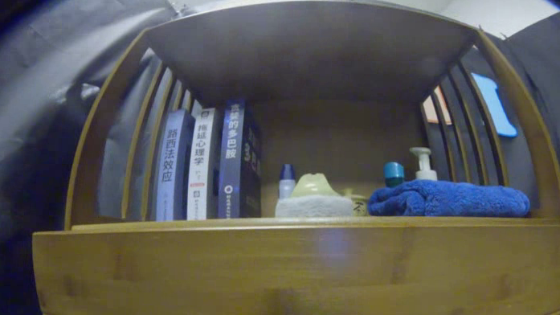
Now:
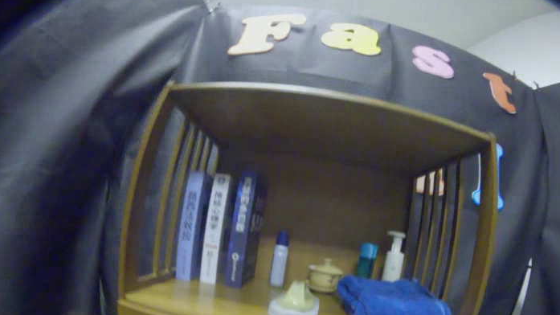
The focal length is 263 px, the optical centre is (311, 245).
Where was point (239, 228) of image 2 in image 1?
[229, 156]
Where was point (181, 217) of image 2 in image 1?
[160, 157]
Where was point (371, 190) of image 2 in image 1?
[377, 120]
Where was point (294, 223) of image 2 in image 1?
[299, 165]
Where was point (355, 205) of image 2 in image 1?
[364, 136]
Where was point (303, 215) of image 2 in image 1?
[307, 154]
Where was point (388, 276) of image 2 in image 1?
hidden
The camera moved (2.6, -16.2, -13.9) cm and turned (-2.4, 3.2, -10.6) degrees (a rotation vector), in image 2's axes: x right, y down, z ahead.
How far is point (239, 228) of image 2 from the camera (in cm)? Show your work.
Same point in image 1: (229, 156)
Lens distortion: too large to triangulate
Estimated depth ≈ 50.3 cm
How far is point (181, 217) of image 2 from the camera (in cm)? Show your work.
Same point in image 1: (160, 157)
Lens distortion: too large to triangulate
Estimated depth ≈ 48.0 cm
